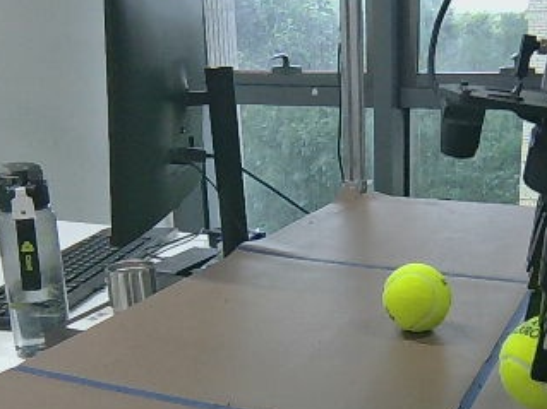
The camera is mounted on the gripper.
- Depth reading at the spot at x=362, y=136? A rough figure will do.
- 138 cm.
- Depth reading at the spot at x=383, y=384? A rough figure will do.
- 66 cm.
- Depth reading at the spot at x=366, y=201? A rough figure will do.
- 137 cm.
- Depth reading at the spot at x=179, y=243? A rough figure will do.
- 146 cm.
- Depth reading at the spot at x=158, y=112? A rough figure will do.
- 112 cm.
- Depth reading at the spot at x=516, y=219? A rough figure will do.
- 120 cm.
